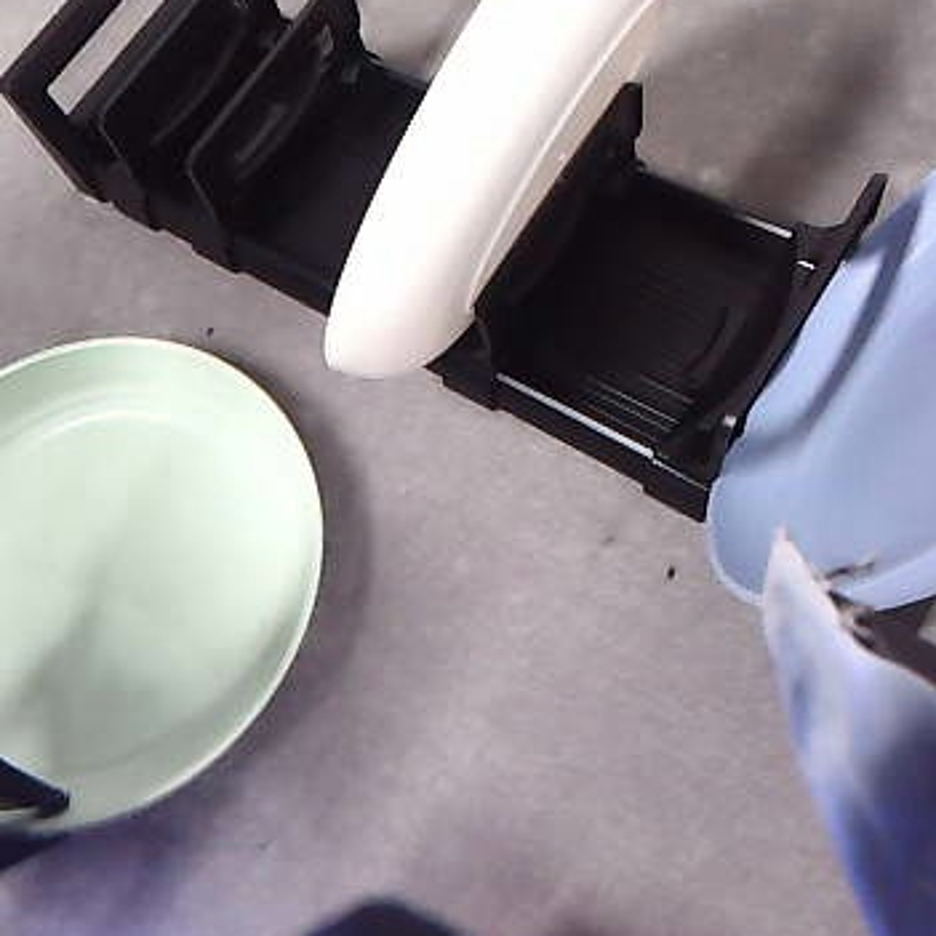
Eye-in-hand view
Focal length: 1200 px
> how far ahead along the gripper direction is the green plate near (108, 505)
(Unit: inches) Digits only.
12.5
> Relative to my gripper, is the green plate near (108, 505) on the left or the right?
left
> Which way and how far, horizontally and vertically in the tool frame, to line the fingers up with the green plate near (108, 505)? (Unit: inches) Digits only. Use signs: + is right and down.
-4.0, 6.1
